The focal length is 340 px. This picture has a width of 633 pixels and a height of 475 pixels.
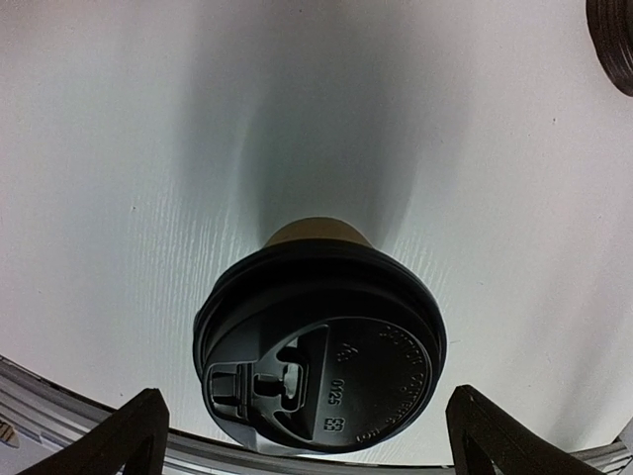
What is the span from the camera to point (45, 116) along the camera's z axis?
16.6 centimetres

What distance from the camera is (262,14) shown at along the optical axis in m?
0.151

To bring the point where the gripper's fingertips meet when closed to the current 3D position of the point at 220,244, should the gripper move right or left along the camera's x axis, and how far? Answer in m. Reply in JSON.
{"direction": "left", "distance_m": 0.051}

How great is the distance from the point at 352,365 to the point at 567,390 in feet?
0.966

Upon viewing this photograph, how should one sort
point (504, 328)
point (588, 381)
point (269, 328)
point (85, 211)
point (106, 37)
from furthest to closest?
point (588, 381) → point (504, 328) → point (85, 211) → point (106, 37) → point (269, 328)

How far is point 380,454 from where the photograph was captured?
257mm

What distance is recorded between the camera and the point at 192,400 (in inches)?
9.26

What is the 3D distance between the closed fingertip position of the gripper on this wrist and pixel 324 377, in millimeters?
12

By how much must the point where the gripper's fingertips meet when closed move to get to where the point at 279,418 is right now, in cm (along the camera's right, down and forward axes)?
(-1.0, 0.9, 1.1)

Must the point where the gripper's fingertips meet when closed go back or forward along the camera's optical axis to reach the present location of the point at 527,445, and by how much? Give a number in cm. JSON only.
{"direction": "back", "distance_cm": 3.8}

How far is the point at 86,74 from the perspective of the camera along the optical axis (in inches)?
6.25

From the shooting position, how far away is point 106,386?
9.29 inches

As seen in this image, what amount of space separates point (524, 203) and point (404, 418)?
0.153 meters

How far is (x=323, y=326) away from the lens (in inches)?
3.68

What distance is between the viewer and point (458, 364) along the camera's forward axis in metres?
0.222

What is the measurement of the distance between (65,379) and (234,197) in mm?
242

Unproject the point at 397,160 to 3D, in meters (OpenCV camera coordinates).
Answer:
(0.047, -0.042, 0.177)

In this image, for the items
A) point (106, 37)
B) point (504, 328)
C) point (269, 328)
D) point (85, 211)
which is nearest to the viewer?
point (269, 328)

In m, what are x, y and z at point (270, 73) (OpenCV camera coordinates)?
(-0.020, -0.086, 0.162)

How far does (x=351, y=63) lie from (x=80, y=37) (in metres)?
0.166

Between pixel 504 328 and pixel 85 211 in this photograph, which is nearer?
pixel 85 211

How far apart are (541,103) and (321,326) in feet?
0.614

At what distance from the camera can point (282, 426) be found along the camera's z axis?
4.13 inches

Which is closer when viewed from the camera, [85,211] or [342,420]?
[342,420]

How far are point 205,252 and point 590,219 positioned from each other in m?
0.263

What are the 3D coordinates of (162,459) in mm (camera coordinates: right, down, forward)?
(-47, 71, 86)

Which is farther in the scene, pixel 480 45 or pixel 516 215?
pixel 516 215
